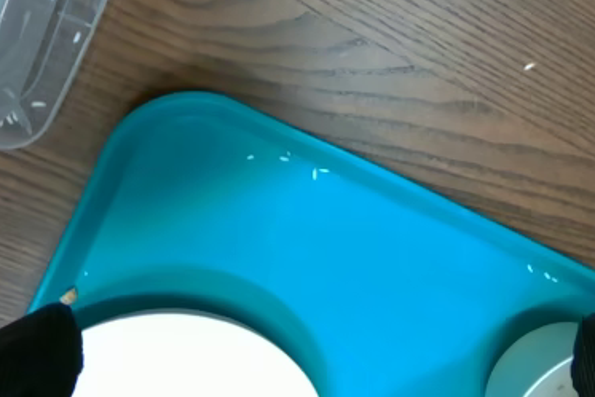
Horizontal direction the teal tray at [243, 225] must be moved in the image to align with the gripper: right.
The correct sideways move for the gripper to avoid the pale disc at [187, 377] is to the right.
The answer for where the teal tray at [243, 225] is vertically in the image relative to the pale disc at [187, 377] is up.
